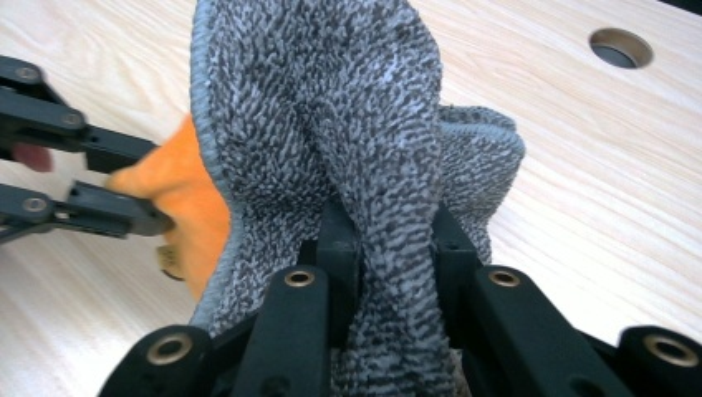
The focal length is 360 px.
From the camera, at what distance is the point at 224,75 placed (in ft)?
0.277

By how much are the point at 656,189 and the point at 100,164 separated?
316mm

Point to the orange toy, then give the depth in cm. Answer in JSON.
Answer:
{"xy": [194, 205], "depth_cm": 13.5}

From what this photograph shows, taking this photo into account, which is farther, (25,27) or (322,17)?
(25,27)

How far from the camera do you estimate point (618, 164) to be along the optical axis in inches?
9.48

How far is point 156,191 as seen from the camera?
14.2 cm

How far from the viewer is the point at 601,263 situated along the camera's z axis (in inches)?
8.15

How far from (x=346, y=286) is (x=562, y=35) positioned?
331mm

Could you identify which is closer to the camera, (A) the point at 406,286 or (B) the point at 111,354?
(A) the point at 406,286

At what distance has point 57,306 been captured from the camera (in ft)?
0.635

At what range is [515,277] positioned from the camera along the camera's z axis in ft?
0.231

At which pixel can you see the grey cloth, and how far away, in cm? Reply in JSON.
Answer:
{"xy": [331, 108], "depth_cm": 8.2}

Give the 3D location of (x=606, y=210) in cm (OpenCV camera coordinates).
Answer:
(16.0, 0.8, 22.4)

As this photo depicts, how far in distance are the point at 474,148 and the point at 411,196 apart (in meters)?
0.051

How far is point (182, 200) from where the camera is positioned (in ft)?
0.453

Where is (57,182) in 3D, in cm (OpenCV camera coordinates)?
(-19.0, -1.0, 23.1)

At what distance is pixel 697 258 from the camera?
209mm

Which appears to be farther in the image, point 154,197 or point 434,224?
point 154,197
